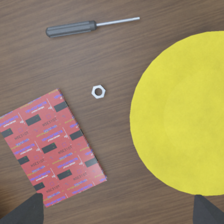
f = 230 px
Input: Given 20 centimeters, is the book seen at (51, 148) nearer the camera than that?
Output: Nope.
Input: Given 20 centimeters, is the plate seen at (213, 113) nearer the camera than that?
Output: Nope.
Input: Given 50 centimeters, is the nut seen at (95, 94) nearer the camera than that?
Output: Yep.
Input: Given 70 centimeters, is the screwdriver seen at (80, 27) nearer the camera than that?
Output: Yep.
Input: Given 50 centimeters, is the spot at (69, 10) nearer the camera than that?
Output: Yep.
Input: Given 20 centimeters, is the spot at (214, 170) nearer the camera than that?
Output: Nope.
